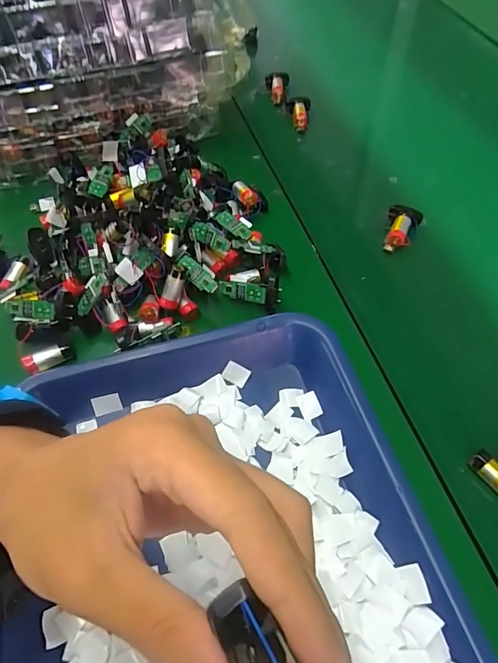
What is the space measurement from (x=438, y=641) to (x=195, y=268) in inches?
11.73

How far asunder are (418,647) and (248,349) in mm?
212

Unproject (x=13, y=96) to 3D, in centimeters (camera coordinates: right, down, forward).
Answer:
(-22.1, -22.1, 40.8)

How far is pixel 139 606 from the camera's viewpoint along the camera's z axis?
128 millimetres

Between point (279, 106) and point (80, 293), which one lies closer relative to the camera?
point (80, 293)

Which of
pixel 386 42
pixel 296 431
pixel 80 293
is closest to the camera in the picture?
pixel 296 431

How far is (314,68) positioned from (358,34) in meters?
0.123

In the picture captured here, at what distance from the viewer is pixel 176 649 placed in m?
0.120

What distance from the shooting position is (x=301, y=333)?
0.344 meters

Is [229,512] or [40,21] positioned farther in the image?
[40,21]

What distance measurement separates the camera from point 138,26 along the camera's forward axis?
412mm

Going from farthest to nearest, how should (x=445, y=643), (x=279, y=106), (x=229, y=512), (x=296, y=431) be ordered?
(x=279, y=106)
(x=296, y=431)
(x=445, y=643)
(x=229, y=512)

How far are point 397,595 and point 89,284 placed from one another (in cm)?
30.8

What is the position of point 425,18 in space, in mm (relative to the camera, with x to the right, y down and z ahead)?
(300, -534, 742)

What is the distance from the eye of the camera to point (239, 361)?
0.346 meters

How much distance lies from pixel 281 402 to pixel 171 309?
12.4 cm

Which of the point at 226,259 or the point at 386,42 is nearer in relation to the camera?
the point at 226,259

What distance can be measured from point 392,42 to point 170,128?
448mm

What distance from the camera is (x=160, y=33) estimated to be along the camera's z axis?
1.405ft

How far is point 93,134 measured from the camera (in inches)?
18.30

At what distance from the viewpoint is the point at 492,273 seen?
0.702 meters

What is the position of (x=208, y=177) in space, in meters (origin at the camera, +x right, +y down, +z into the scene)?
(-0.042, -0.157, 0.443)

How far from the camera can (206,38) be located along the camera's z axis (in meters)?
0.459
